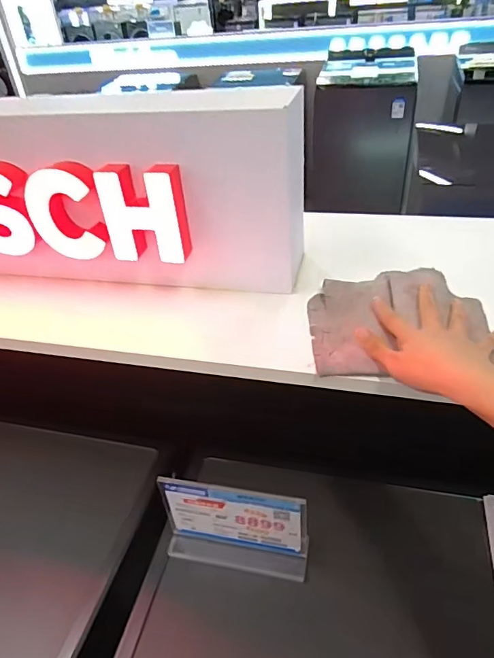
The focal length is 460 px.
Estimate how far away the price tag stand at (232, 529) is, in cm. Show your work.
Edge pixels: (168, 518), (308, 542)
Real span ≈ 14.7 cm
Span in pixels = √((308 − 168)² + (542 − 518)²) = 142 px
Distance from the camera = focal length × real span / span in pixels = 460 × 14.7 / 142 = 47.6 cm
